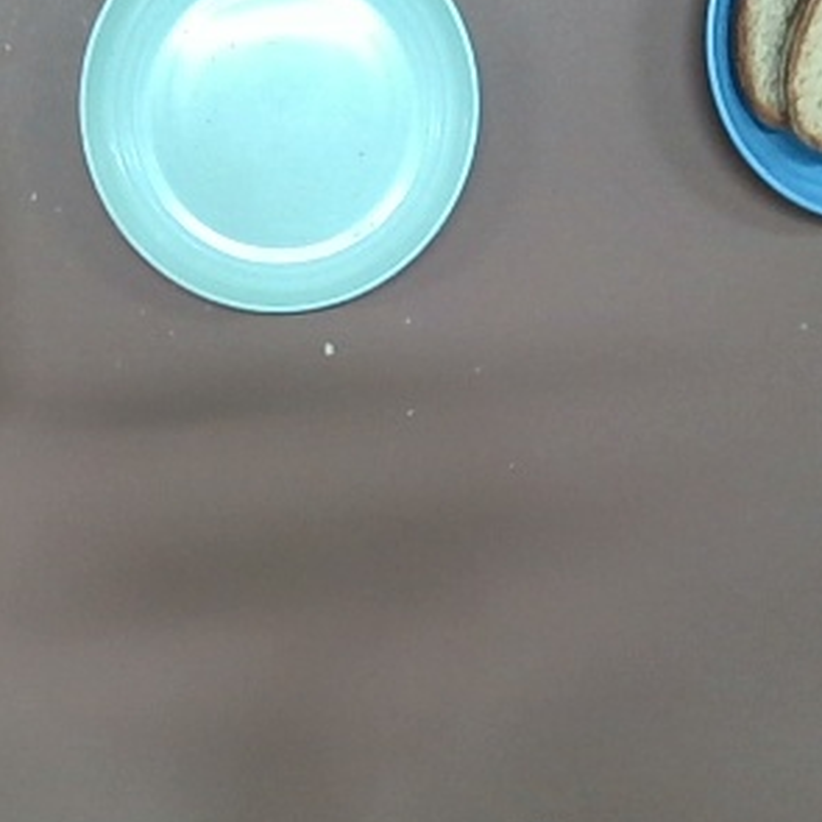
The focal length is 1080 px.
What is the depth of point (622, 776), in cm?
67.6
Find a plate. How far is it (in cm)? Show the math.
Location: (277, 71)
Endpoints: (82, 104), (477, 104)
Apparent size = 477 - 82 = 395 px
Physical size: about 19.9 cm
Depth = focal length * physical size / apparent size = 1080 * 19.9 / 395 = 54.4 cm
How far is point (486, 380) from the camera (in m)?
0.601
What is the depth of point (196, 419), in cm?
61.1
